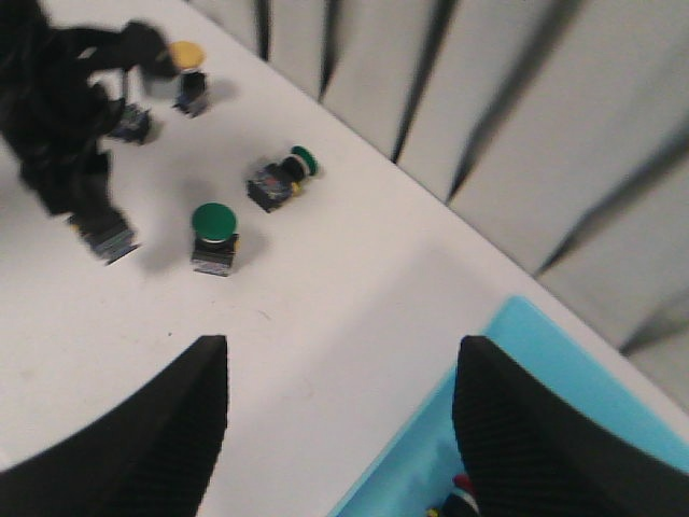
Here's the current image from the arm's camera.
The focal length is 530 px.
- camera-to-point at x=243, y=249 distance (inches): 21
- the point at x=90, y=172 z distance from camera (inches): 14
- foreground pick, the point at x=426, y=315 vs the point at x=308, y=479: point at x=308, y=479
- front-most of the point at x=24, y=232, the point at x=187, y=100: point at x=24, y=232
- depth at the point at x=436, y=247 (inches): 23
